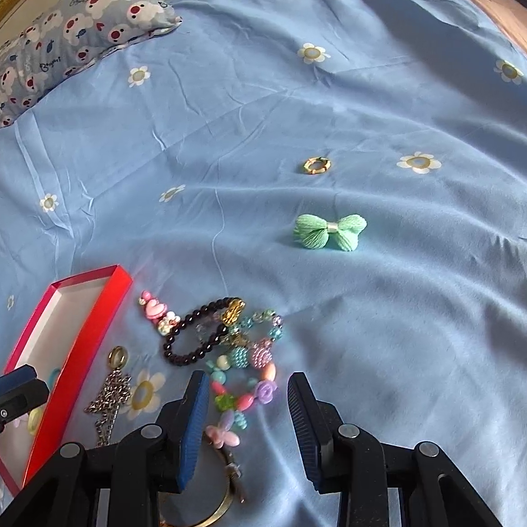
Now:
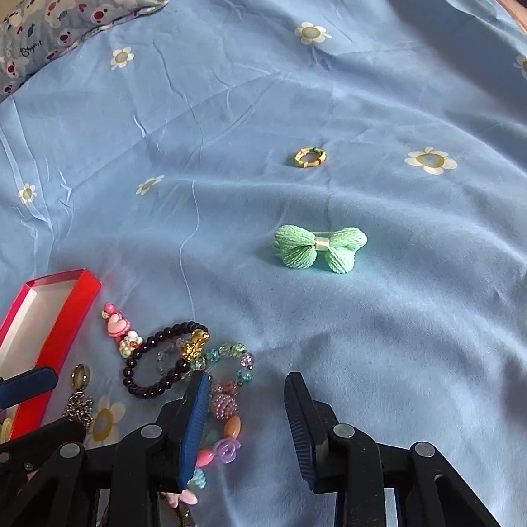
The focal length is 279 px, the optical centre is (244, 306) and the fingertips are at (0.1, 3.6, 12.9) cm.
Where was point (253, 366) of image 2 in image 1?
[282, 325]
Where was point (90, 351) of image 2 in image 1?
[126, 335]
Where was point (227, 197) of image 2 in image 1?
[249, 199]
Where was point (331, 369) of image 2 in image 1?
[346, 319]
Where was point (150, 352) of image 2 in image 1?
[188, 327]
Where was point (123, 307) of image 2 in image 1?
[158, 294]
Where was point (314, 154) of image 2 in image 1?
[320, 162]
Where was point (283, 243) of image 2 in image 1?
[302, 228]
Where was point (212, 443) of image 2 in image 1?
[253, 386]
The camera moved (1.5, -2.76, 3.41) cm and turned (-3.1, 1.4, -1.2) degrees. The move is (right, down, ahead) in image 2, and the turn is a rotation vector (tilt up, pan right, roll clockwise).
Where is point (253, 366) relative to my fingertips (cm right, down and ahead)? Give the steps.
In image 1: (282, 325)
Lens distortion: small
Without the rotation = (282, 325) rotated by (3.1, -1.4, 1.2) degrees = (275, 311)
Parallax in y = 311 − 366 = -55 px
Pixels from centre = 311 − 306 = 5 px
Depth = (focal length × move down − pixels from centre × move ahead) / parallax = (279 × (-2.76) − 5 × 3.41) / (-55) = (-770.04 − 17.05) / (-55) = -787.09 / (-55) = 14.3 cm
Right of the camera = (x − centre x) × depth / focal length = (253 − 244) × 14.3 / 279 = 0.5 cm
Down from the camera = (y − centre y) × depth / focal length = (366 − 306) × 14.3 / 279 = 3.1 cm
From the fingertips = (right, down, depth) − fingertips = (0.5, 3.1, 14.3) − (0.1, 3.6, 12.9) = (0.4, -0.5, 1.4) cm
If I closed now, would that point be between the fingertips? maybe
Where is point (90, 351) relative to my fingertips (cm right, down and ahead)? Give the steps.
In image 1: (126, 335)
Lens distortion: too large to triangulate
Depth by eye ≈ 21.6 cm
Right of the camera ≈ -13.5 cm
Down from the camera ≈ 3.9 cm
From the fingertips = (right, down, depth) − fingertips = (-13.5, 3.9, 21.6) − (0.1, 3.6, 12.9) = (-13.6, 0.3, 8.7) cm
If I closed now, would that point be between the fingertips? no
